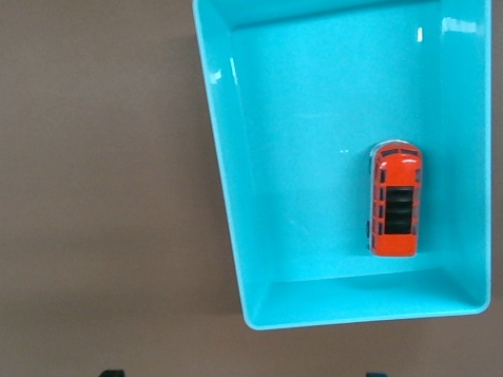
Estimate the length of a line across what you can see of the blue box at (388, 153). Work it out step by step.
Real size ≈ 24.1 cm
Edge pixels: (217, 153), (489, 153)
Size in pixels = 489 - 217 = 272 px
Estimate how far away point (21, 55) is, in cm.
46.7
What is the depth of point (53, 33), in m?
0.458
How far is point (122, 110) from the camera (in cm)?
47.3
